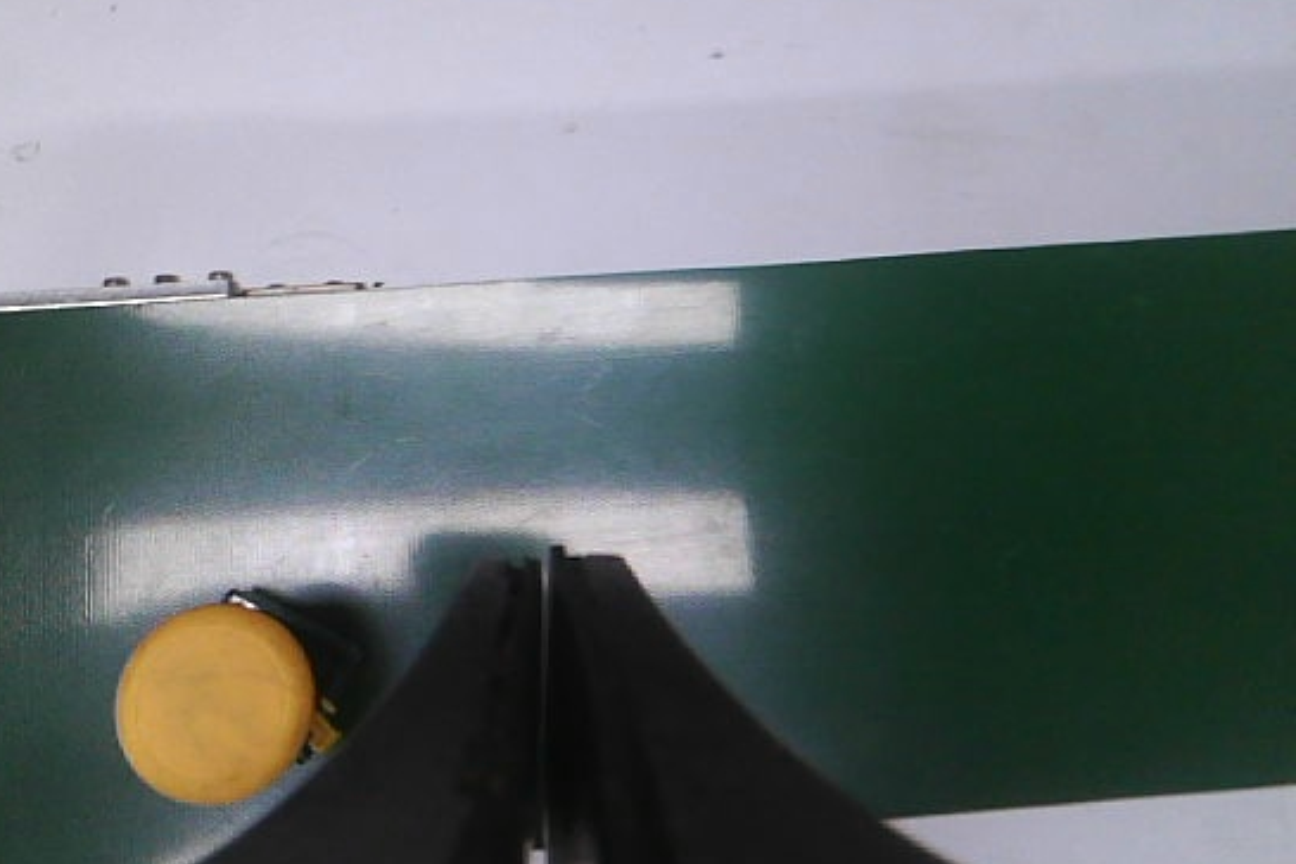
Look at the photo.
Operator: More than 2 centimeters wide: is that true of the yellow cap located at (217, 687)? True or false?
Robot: true
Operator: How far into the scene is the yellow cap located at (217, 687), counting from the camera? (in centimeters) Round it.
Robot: 24
